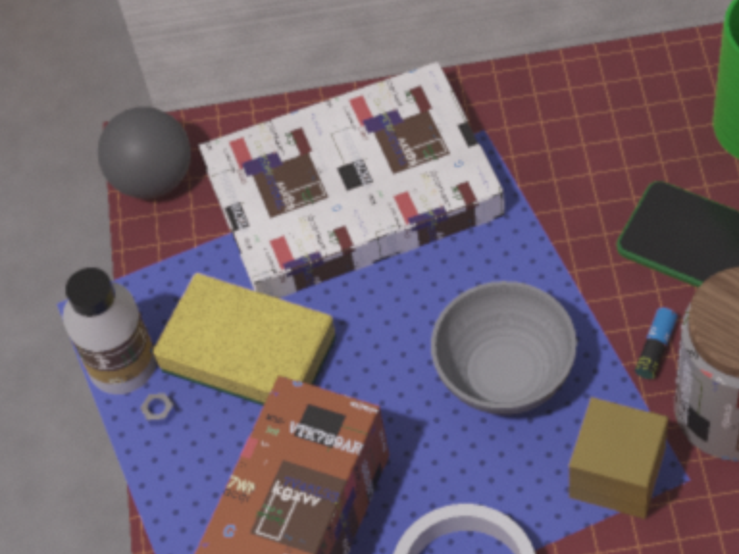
Calculate the distance from the box located at (287, 518) to the ball located at (143, 152). Round it. Tell me briefly.

Around 0.3 m, point to point.

How much distance lies between point (582, 466) and point (305, 501), point to point? Round it. Answer in a sentence.

My estimate is 0.2 m.

From point (616, 439), how far is point (143, 377)? Round it. Tell me briefly.

0.3 m or so.

Could you estimate how far point (77, 443) is from the camera? Round it. Tell me briefly.

Depth: 2.0 m.

Is it the ball located at (143, 152) or point (320, 75) that's closer to the camera? Answer in a sentence.

The ball located at (143, 152) is in front.

How much distance lies between point (77, 443) and point (320, 75), point to point? Round it. Tell me briefly.

Roughly 0.5 m in a straight line.

From this vantage point, how far off is the box located at (287, 518)? Round it. Tell me briefly.

About 1.1 m.

What's the range from the camera to point (143, 377)? Round it. Tell me briefly.

About 1.2 m from the camera.

